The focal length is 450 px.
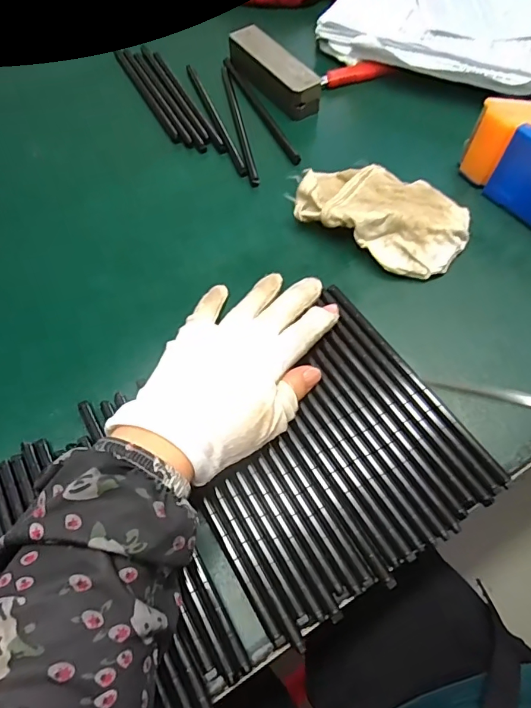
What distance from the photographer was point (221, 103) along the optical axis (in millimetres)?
455

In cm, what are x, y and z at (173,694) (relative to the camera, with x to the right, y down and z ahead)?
(-4.5, 16.6, 22.1)

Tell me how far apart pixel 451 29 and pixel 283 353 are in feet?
1.42

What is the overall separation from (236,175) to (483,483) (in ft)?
1.05

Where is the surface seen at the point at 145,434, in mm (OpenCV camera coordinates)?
(-61, 41, 230)

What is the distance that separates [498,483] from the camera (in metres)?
0.27

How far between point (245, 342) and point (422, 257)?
0.15 metres

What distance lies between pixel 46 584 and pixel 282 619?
0.394 ft

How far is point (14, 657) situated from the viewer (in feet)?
0.53

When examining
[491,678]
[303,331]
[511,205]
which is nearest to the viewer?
[303,331]

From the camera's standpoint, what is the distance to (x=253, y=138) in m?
0.43

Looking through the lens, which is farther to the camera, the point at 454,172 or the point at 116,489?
the point at 454,172

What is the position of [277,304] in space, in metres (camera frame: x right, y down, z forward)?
(0.008, -0.034, 0.315)

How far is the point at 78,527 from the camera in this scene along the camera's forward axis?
19.3 centimetres

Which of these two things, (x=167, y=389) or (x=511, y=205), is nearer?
(x=167, y=389)

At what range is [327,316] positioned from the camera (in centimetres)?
30.4

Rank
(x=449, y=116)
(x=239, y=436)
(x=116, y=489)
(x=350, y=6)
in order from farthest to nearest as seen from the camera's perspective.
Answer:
(x=350, y=6) → (x=449, y=116) → (x=239, y=436) → (x=116, y=489)

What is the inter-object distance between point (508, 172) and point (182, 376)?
1.002 feet

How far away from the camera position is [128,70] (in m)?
0.49

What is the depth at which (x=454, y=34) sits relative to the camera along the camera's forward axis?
18.69 inches

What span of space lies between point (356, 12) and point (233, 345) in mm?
425

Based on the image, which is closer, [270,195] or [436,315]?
[436,315]

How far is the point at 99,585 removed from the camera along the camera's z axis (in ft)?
0.60
